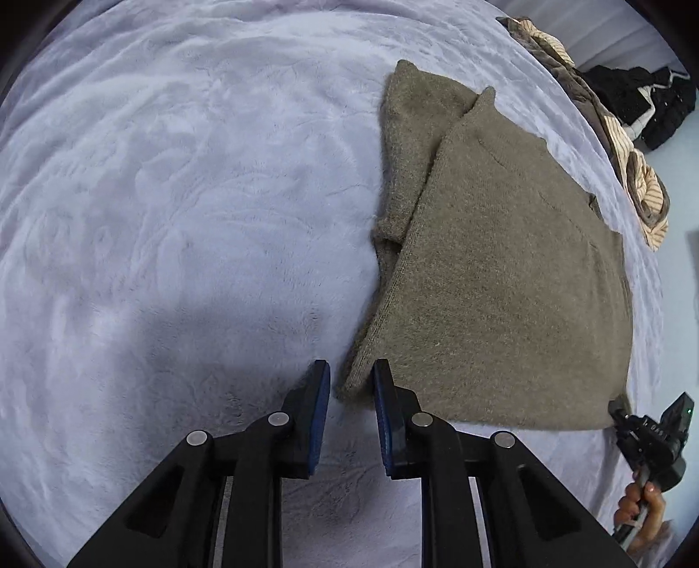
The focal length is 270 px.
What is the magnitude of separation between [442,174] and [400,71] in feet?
0.350

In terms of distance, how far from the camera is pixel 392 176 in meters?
0.146

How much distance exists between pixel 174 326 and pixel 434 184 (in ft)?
0.539

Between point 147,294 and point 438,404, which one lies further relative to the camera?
point 438,404

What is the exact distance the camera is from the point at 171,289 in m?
0.108

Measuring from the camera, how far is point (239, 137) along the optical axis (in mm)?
131

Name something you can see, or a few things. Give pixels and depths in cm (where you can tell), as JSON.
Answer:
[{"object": "olive-brown knitted sweater", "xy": [503, 280], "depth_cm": 15.6}, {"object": "pale lilac plush blanket", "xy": [174, 197], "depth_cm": 11.5}, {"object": "black garment", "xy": [643, 105]}]

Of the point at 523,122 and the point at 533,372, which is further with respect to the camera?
the point at 523,122

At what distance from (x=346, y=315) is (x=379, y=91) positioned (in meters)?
0.176

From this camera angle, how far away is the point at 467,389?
0.136 meters

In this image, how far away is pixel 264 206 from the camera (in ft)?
0.423

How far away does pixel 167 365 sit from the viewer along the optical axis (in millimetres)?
101

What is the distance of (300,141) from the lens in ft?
0.466

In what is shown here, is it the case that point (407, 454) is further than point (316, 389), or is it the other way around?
point (316, 389)

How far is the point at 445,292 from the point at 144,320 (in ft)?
0.513

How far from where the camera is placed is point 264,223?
128mm

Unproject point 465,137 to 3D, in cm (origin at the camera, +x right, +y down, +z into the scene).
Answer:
(9.0, -12.4, 17.3)

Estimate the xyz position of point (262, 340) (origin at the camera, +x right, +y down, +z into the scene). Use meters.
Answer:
(-0.041, 0.021, 0.117)
